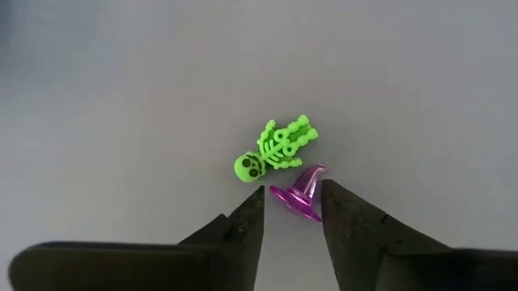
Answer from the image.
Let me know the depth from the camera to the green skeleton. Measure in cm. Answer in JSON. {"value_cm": 9.9}
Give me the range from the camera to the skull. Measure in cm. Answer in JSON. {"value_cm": 10.0}
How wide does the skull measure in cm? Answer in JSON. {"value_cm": 1.1}
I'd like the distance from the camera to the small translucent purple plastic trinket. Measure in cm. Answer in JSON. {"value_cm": 10.4}
